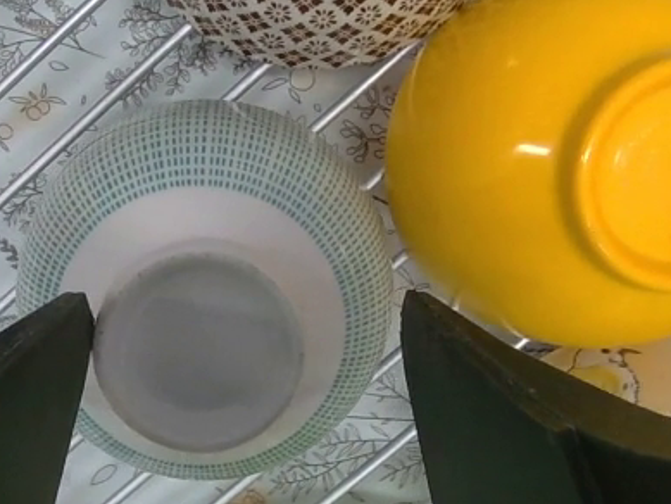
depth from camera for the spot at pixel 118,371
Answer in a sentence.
It's roughly 14.4 centimeters from the lens.
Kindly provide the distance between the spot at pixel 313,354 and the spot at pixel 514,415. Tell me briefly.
About 7.5 centimeters apart.
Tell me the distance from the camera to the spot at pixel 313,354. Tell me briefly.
Estimated at 16.0 centimeters.
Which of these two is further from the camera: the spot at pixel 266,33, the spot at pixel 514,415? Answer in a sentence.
The farther one is the spot at pixel 266,33.
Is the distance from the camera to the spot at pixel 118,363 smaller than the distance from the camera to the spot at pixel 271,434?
Yep.
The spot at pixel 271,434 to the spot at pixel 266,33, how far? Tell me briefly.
About 10.1 centimeters apart.
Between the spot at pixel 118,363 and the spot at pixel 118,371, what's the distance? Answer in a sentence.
I get 0.2 centimeters.
